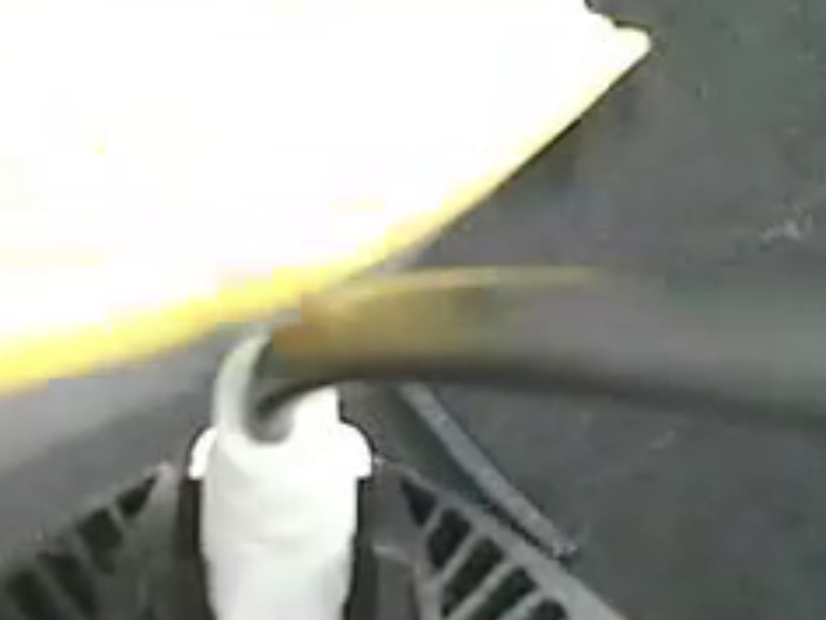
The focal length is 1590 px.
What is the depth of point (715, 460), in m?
0.261
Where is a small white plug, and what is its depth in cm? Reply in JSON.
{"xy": [281, 495], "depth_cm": 12.1}
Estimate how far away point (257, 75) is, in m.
0.094
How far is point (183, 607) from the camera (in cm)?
12.4
